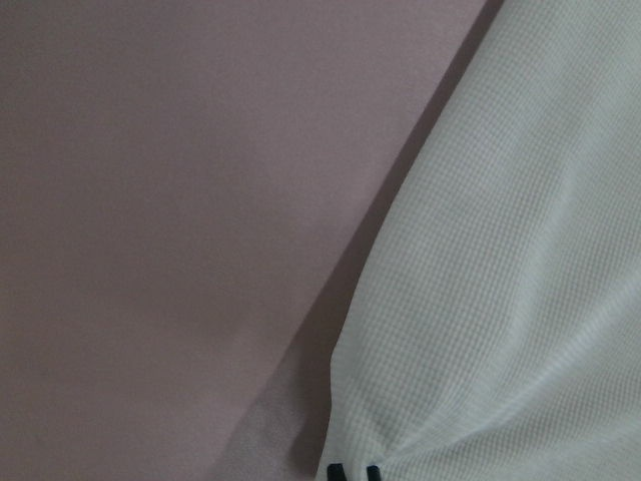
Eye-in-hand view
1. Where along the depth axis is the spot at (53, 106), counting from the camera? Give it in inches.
6.0
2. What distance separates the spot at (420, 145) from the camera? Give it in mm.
182
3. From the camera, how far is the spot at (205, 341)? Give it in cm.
16.7
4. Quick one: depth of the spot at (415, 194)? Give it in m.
0.179
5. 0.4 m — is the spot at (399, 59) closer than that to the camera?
yes
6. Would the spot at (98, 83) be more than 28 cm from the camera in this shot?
no
